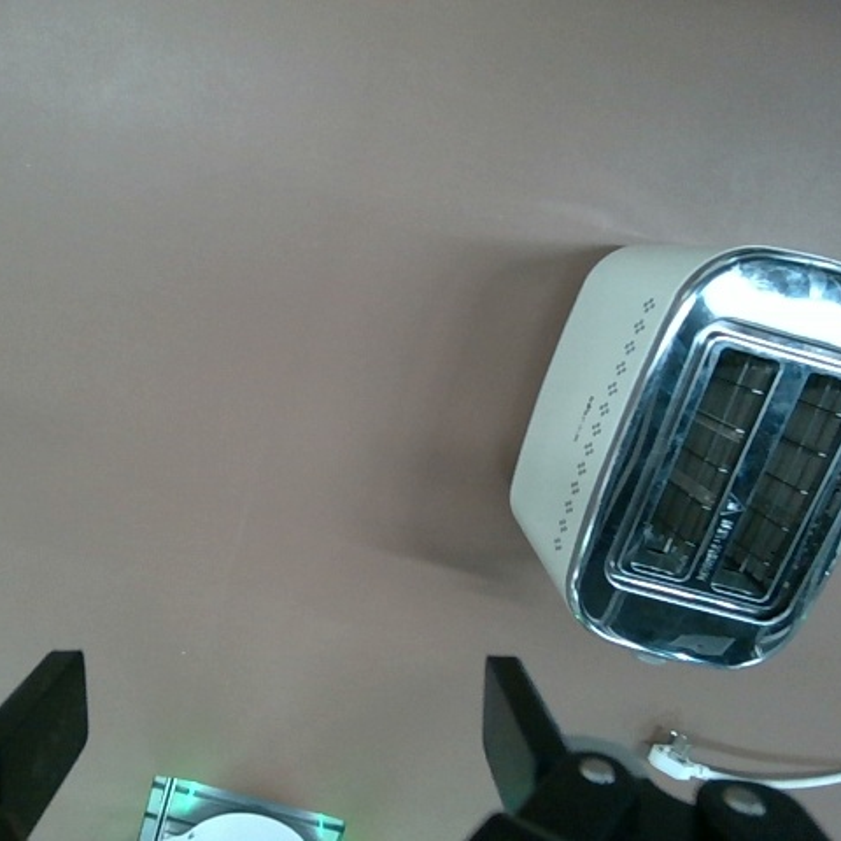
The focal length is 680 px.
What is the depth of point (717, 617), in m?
0.41
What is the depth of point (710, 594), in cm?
41.2
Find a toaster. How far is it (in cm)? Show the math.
Position in the image: (703, 459)
Edges: (627, 647), (780, 249)
Apparent span = √((780 − 627)² + (647 − 249)²) = 426 px
Physical span ≈ 24.6 cm
Depth = focal length × physical span ÷ apparent span = 680 × 24.6 ÷ 426 = 39.3 cm
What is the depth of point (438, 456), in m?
0.57
